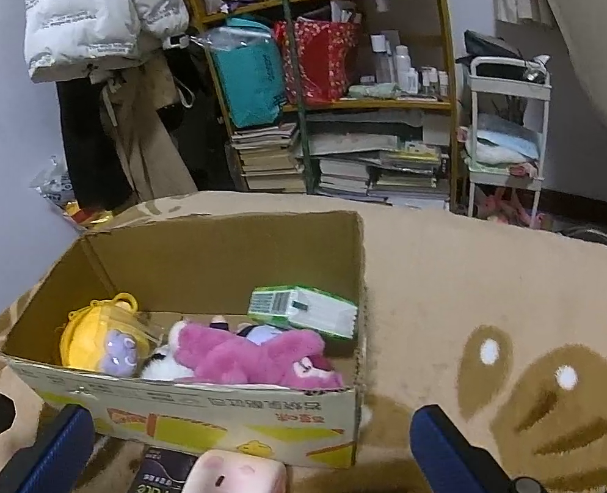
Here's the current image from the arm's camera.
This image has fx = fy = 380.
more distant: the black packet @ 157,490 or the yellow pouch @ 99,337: the yellow pouch
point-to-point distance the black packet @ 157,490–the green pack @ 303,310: 157 mm
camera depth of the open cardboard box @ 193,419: 192 mm
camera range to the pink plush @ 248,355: 197 mm
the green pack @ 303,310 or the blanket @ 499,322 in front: the green pack
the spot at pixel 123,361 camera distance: 252 mm
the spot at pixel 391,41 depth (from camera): 966 mm
